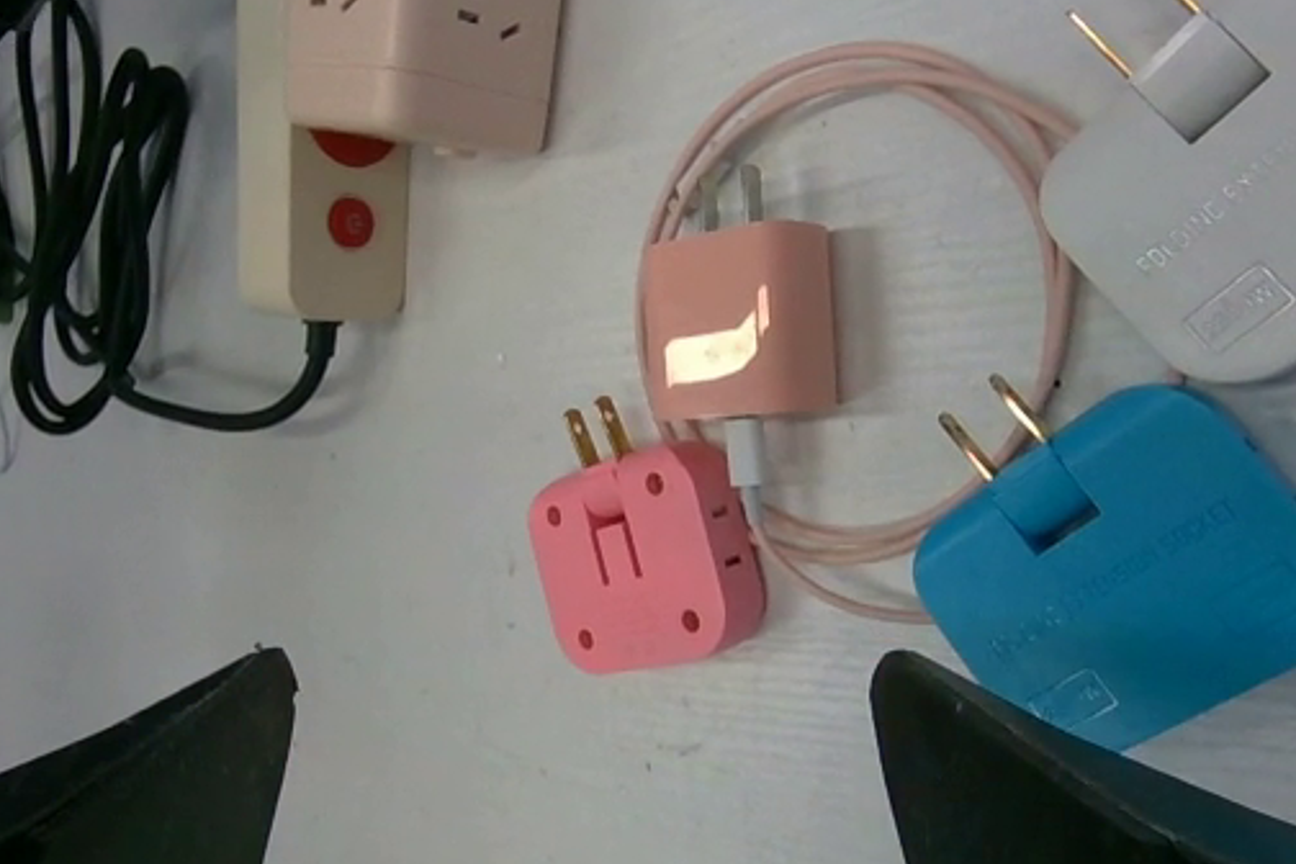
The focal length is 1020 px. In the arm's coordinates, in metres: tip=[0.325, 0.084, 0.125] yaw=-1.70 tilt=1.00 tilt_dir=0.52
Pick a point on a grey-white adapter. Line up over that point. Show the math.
Grey-white adapter: at (1227, 176)
Spot straight below the gripper: (926, 578)
Error right in the picture: about 0.059 m
Error up in the picture: about 0.077 m
Picture right, in the arm's axes = (cos(yaw), sin(yaw)) = (cos(-1.70), sin(-1.70)) = (-0.129, -0.992)
Picture up, in the arm's axes = (-sin(yaw), cos(yaw)) = (0.992, -0.129)
Move = error right * picture right + error up * picture up = 0.059 * (-0.129, -0.992) + 0.077 * (0.992, -0.129) = (0.069, -0.068) m
New position = tip + move = (0.325, 0.084) + (0.069, -0.068) = (0.394, 0.016) m
Length of the move = sqrt(0.069^2 + (-0.068)^2) = 0.097 m
Already lined up (within 0.02 m)? 0.097 >= 0.02, so no
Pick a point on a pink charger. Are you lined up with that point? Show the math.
Pink charger: at (739, 317)
Spot straight below the gripper: (926, 578)
Error right in the picture: about -0.033 m
Error up in the picture: about 0.058 m
Picture right, in the arm's axes = (cos(yaw), sin(yaw)) = (cos(-1.70), sin(-1.70)) = (-0.129, -0.992)
Picture up, in the arm's axes = (-sin(yaw), cos(yaw)) = (0.992, -0.129)
Move = error right * picture right + error up * picture up = -0.033 * (-0.129, -0.992) + 0.058 * (0.992, -0.129) = (0.062, 0.025) m
New position = tip + move = (0.325, 0.084) + (0.062, 0.025) = (0.387, 0.109) m
Length of the move = sqrt(0.062^2 + 0.025^2) = 0.067 m
Lined up (within 0.02 m)? 0.067 >= 0.02, so no
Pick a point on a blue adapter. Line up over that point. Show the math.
Blue adapter: at (1137, 561)
Spot straight below the gripper: (926, 578)
Error right in the picture: about 0.049 m
Error up in the picture: about 0.011 m
Picture right, in the arm's axes = (cos(yaw), sin(yaw)) = (cos(-1.70), sin(-1.70)) = (-0.129, -0.992)
Picture up, in the arm's axes = (-sin(yaw), cos(yaw)) = (0.992, -0.129)
Move = error right * picture right + error up * picture up = 0.049 * (-0.129, -0.992) + 0.011 * (0.992, -0.129) = (0.005, -0.050) m
New position = tip + move = (0.325, 0.084) + (0.005, -0.050) = (0.330, 0.034) m
Length of the move = sqrt(0.005^2 + (-0.050)^2) = 0.050 m
Already lined up (within 0.02 m)? 0.050 >= 0.02, so no
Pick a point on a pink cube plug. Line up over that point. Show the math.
Pink cube plug: at (644, 554)
Spot straight below the gripper: (926, 578)
Error right in the picture: about -0.069 m
Error up in the picture: about 0.001 m
Picture right, in the arm's axes = (cos(yaw), sin(yaw)) = (cos(-1.70), sin(-1.70)) = (-0.129, -0.992)
Picture up, in the arm's axes = (-sin(yaw), cos(yaw)) = (0.992, -0.129)
Move = error right * picture right + error up * picture up = -0.069 * (-0.129, -0.992) + 0.001 * (0.992, -0.129) = (0.010, 0.068) m
New position = tip + move = (0.325, 0.084) + (0.010, 0.068) = (0.335, 0.152) m
Length of the move = sqrt(0.010^2 + 0.068^2) = 0.069 m
Already lined up (within 0.02 m)? 0.069 >= 0.02, so no
